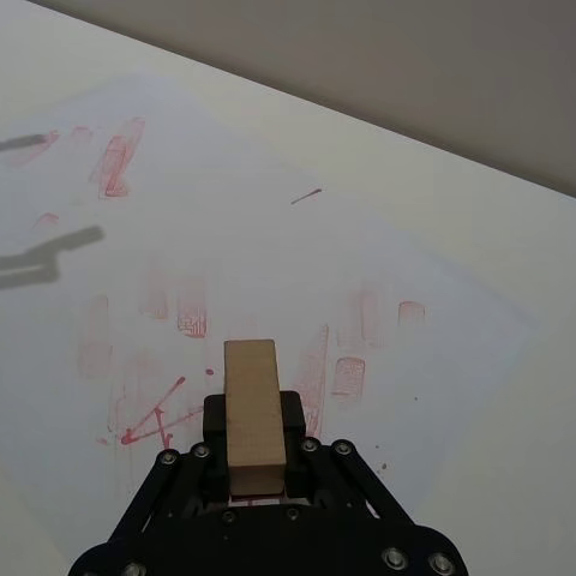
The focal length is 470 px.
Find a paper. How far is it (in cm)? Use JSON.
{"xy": [82, 365], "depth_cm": 19.6}
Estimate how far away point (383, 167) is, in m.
0.26
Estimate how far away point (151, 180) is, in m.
0.25
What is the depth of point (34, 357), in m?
0.20
